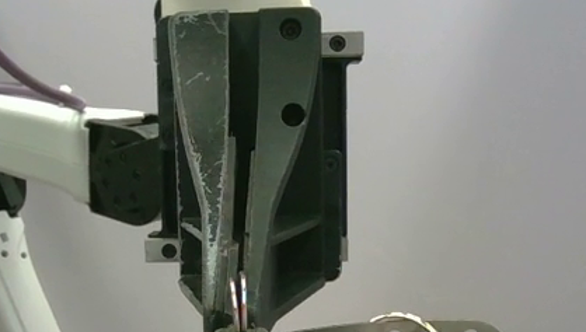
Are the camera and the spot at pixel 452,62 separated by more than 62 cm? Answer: yep
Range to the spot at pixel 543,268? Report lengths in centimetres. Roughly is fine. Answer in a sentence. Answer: The estimated depth of the spot at pixel 543,268 from the camera is 85 cm.
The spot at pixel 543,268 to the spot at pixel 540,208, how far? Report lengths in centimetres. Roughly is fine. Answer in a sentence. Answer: The distance of the spot at pixel 543,268 from the spot at pixel 540,208 is about 9 cm.
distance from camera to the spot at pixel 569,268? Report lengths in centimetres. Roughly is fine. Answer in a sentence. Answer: In this image, the depth of the spot at pixel 569,268 is roughly 86 cm.
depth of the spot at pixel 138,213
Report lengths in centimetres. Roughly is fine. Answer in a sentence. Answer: From the lens, the spot at pixel 138,213 is about 34 cm away.
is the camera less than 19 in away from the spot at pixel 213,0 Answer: yep
